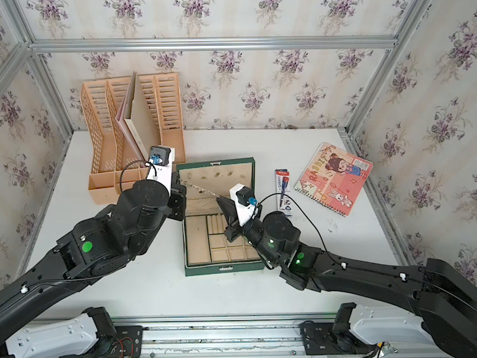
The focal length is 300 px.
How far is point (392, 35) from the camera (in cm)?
96.8
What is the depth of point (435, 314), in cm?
41.2
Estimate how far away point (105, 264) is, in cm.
41.6
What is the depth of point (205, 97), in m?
1.16
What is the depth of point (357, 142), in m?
1.26
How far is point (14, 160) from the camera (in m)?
0.93
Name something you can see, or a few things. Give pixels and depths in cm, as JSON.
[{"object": "beaded silver jewelry chain", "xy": [203, 180], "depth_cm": 88.5}, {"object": "aluminium front rail", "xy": [242, 337], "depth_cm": 76.4}]
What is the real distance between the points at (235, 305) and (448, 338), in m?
0.51
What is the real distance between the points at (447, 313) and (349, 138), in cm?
95.4
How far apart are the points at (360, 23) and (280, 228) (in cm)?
76.3
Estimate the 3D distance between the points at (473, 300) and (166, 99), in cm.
95.5
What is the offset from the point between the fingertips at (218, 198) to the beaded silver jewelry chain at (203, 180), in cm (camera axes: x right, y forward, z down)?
-3.6, 13.2, -3.4
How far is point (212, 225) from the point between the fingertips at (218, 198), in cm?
18.0
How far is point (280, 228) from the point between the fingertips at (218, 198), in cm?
20.8
